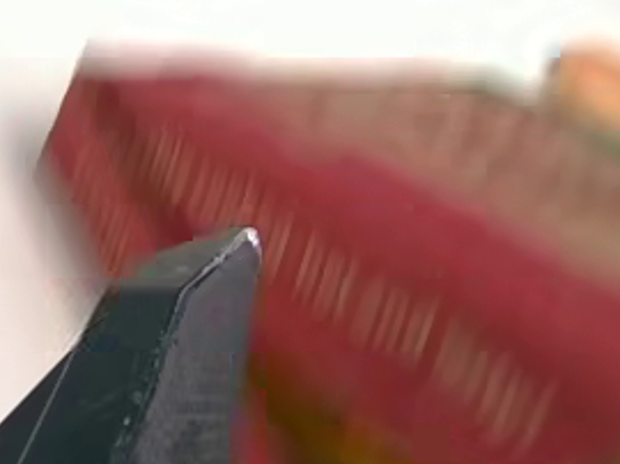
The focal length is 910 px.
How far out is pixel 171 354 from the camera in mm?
74

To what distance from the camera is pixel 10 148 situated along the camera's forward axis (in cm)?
31.5

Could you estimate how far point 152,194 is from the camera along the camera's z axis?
258 millimetres

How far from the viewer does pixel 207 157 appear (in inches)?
9.42

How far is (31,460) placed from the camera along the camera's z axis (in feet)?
0.221

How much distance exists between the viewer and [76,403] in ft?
0.231

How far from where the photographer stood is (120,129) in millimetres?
269

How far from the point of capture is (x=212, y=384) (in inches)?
3.40

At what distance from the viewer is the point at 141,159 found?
262 mm
